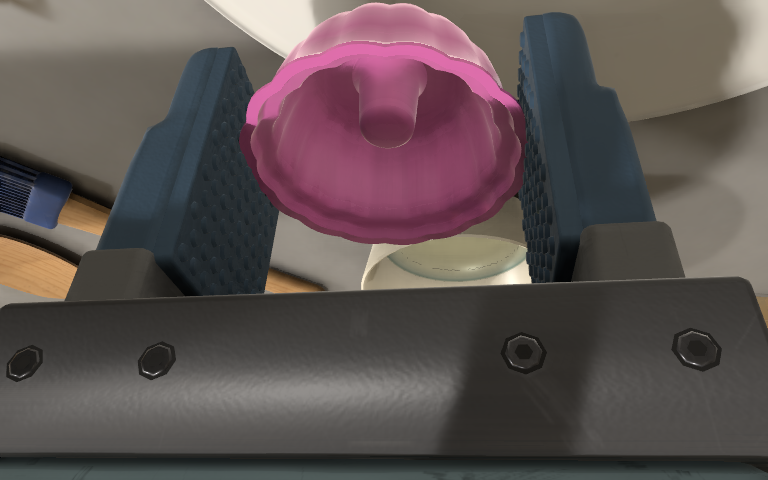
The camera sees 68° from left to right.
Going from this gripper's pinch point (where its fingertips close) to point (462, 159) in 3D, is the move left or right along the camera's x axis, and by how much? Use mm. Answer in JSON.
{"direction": "right", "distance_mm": 18}

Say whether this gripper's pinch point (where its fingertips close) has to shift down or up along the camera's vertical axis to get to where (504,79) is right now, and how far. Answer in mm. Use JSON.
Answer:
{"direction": "up", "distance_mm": 22}

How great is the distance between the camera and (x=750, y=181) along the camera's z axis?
258 mm

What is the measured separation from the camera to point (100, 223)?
0.29m

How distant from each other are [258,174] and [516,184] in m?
0.06

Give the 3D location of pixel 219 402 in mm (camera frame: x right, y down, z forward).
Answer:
(-19, 18, 65)

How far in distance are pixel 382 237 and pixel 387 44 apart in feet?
0.18

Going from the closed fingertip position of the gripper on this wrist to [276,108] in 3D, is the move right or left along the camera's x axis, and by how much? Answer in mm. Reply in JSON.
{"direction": "left", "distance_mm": 22}

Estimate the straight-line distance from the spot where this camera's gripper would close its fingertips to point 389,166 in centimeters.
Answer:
2.2

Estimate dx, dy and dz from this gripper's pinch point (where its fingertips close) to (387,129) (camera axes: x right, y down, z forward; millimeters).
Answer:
(0, 7, -4)

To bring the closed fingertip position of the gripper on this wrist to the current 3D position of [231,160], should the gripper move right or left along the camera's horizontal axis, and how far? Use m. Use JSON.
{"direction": "left", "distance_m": 0.031}

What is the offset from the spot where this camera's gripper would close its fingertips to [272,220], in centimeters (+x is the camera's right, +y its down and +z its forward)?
(-2.6, 2.6, 0.4)

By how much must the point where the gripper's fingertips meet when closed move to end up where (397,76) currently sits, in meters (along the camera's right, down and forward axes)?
(0.002, -0.005, -0.003)

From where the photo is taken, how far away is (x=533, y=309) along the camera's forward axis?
0.215 feet

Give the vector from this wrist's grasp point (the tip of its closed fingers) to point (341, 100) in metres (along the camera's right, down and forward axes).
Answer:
(-0.011, -0.004, 0.012)

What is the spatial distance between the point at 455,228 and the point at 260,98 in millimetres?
56

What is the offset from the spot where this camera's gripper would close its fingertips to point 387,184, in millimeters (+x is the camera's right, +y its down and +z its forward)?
(0, 17, 17)

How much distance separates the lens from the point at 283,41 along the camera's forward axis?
178 millimetres

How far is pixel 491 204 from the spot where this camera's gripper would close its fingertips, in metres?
0.03

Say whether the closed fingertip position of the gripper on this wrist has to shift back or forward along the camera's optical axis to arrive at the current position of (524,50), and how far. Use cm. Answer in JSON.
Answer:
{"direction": "back", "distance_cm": 1.8}
